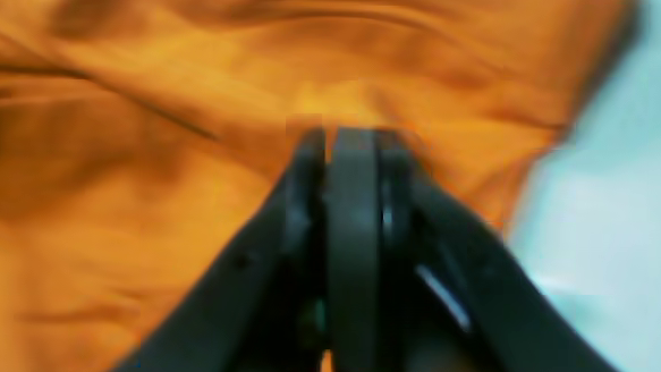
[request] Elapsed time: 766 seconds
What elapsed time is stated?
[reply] 766 seconds
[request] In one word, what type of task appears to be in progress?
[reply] Manipulation
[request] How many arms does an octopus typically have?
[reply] Eight arms
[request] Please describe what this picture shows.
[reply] A blurry close-up shows a dark gripper in front of creased orange fabric, with a pale, light-blue surface visible at the right.
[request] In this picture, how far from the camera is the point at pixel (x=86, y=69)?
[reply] 21.9 cm.
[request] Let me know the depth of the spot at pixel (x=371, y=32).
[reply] 21.1 cm.
